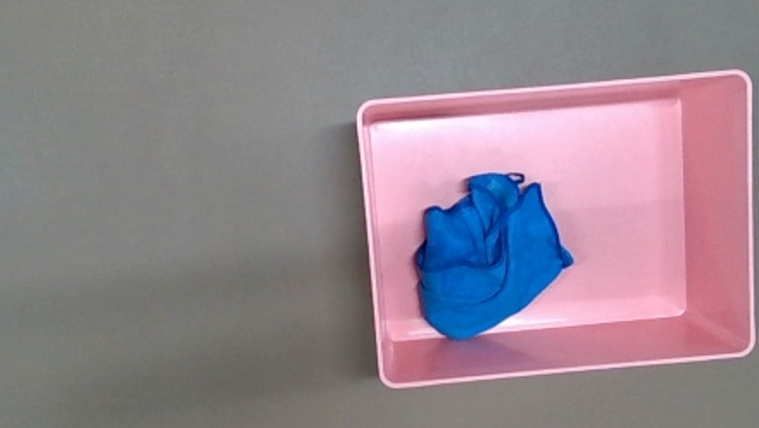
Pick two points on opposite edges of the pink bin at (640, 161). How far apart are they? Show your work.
Physical size: about 33.8 cm
Opposite edges: (369, 245), (751, 211)
Size in the image = sqrt((751 - 369)^2 + (245 - 211)^2) = 384 px
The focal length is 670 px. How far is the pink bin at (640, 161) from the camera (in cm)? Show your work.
Depth = focal length * physical size / size in the image = 670 * 33.8 / 384 = 59.0 cm
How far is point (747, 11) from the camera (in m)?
0.62
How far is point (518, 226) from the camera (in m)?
0.62
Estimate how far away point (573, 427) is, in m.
0.68
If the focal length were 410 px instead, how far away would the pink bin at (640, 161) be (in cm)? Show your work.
Depth = focal length * physical size / size in the image = 410 * 33.8 / 384 = 36.1 cm
